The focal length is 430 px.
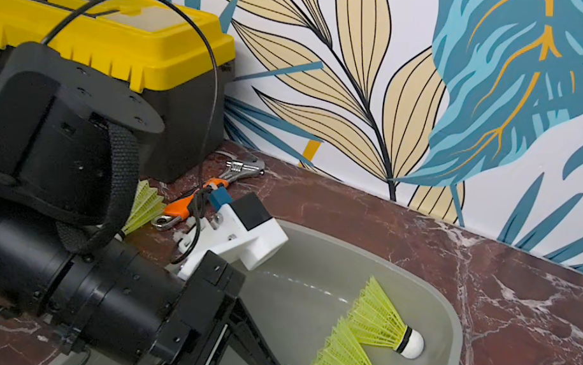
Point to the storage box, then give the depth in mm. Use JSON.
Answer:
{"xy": [445, 362], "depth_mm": 330}

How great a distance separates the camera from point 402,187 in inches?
25.66

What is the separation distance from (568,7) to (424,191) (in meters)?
0.278

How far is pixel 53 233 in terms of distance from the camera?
0.242 meters

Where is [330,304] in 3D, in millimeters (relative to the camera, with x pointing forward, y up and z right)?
(444, -121, 43)

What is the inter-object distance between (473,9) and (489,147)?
0.163 meters

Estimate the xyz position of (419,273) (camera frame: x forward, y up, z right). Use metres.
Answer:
(0.503, -0.104, 0.159)

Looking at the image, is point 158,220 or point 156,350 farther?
point 158,220

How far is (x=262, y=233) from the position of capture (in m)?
0.319

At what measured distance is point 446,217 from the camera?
0.631m

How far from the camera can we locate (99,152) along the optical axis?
22.0 centimetres

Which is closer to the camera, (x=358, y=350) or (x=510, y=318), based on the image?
(x=358, y=350)

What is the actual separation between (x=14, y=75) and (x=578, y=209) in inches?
23.83

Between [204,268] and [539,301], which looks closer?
[204,268]

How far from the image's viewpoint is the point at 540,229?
567 millimetres

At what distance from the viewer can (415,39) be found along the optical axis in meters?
0.569

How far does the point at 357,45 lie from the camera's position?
0.611 meters

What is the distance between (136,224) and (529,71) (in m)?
0.498
